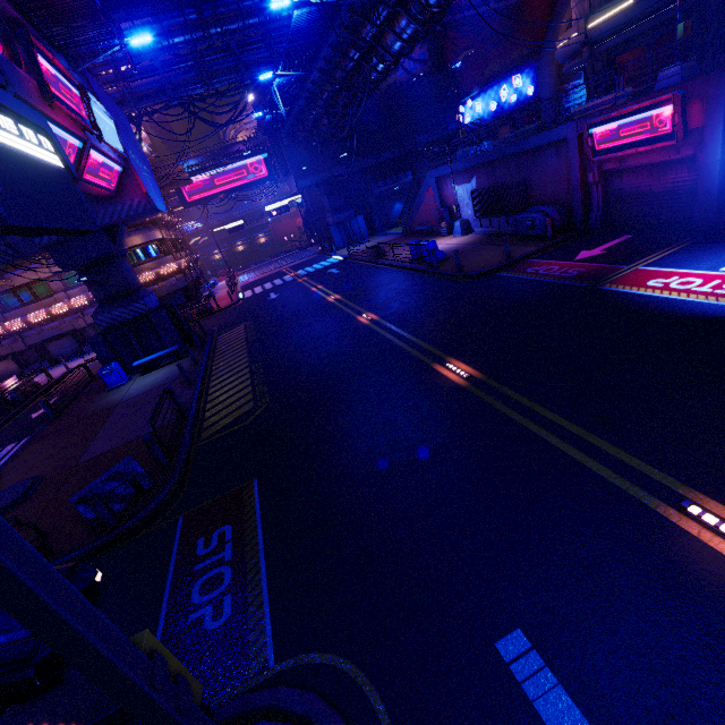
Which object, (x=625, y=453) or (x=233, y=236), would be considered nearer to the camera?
(x=625, y=453)

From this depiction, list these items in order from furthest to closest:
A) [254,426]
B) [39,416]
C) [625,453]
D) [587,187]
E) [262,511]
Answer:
[39,416] → [587,187] → [254,426] → [262,511] → [625,453]

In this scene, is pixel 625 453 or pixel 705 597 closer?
pixel 705 597

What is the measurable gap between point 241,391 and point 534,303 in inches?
430

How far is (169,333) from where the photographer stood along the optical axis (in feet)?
66.6

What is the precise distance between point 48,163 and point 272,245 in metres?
79.9

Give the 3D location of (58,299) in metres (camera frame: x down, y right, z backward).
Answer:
(-5.34, -25.85, -30.81)

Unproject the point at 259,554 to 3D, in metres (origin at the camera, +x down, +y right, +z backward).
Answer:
(3.46, -1.85, -6.54)

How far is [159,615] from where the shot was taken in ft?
19.9

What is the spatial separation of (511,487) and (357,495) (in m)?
2.82

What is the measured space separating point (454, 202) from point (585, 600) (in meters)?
26.7

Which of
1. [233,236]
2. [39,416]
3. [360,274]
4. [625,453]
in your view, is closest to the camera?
[625,453]

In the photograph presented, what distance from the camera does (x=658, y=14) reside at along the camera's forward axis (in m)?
16.0

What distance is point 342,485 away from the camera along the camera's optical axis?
744 cm

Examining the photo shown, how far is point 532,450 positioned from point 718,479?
245 centimetres

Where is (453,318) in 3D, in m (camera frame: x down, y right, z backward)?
(-1.61, 3.36, -13.34)

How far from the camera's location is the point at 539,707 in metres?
3.67

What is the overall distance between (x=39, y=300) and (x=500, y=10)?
45688 mm

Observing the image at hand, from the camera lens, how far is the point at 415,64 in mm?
40062

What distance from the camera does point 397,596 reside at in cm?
511

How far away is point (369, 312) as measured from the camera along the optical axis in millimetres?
17359

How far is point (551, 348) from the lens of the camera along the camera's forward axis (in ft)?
31.2

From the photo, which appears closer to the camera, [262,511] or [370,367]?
[262,511]
